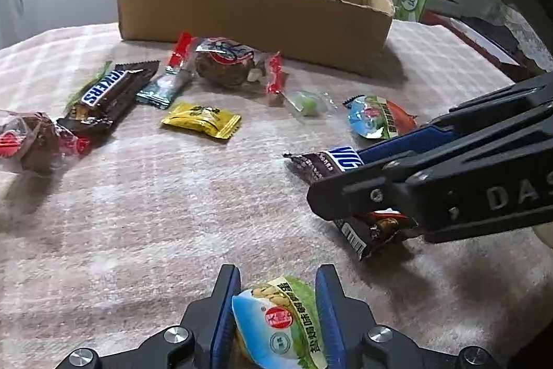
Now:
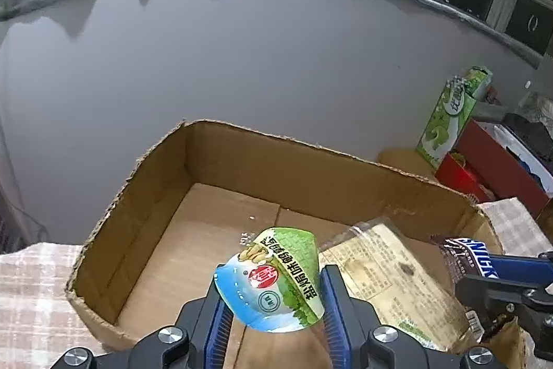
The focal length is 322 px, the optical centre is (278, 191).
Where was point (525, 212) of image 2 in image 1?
[452, 34]
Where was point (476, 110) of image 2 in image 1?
[430, 4]
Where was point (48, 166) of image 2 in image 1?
hidden
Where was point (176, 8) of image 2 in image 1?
out of view
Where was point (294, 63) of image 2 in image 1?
out of view
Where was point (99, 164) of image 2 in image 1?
hidden
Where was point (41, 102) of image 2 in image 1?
[63, 13]
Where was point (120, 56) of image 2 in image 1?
out of view
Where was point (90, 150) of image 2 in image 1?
hidden
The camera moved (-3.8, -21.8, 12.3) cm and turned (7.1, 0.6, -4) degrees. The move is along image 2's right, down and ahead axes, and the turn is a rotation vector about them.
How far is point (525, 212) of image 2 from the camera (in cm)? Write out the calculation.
Same point in image 1: (452, 34)
Lens distortion: too large to triangulate
Estimated depth ~ 35.0 cm
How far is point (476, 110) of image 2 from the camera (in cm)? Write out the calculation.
Same point in image 1: (430, 4)
Lens distortion: too large to triangulate
Estimated depth ~ 72.7 cm
